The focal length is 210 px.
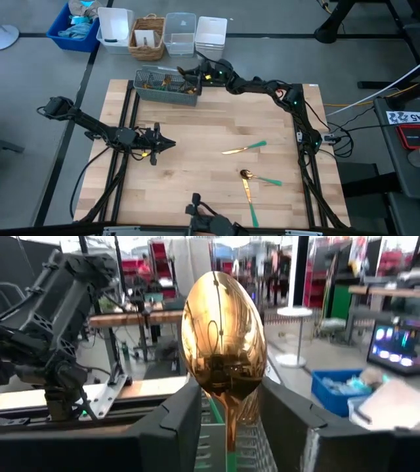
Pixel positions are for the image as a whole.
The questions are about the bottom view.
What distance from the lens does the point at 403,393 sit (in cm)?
125.6

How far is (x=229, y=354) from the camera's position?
0.091 meters

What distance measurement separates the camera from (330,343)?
317.7 cm

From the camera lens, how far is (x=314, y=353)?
2.813m

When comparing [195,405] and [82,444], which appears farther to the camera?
[195,405]

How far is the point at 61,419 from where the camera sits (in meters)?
0.419

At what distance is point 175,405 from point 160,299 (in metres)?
2.099

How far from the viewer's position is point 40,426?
41.5 centimetres

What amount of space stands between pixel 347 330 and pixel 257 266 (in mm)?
1993

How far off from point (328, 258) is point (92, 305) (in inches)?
152.61

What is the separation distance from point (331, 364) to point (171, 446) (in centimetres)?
280.6

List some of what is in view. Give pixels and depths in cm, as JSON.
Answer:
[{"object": "upright gold spoon", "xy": [223, 340], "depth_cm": 9.1}]

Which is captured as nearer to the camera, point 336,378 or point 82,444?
point 82,444

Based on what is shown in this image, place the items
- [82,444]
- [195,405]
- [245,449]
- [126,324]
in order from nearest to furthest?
1. [82,444]
2. [195,405]
3. [245,449]
4. [126,324]

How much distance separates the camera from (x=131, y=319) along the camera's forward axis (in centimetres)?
166.4

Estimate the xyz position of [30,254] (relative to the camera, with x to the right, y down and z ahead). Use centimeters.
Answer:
(-221.6, -123.6, 260.7)

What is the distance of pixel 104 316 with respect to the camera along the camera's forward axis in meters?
1.745

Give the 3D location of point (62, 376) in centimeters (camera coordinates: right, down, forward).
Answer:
(-27.1, 4.2, 38.7)
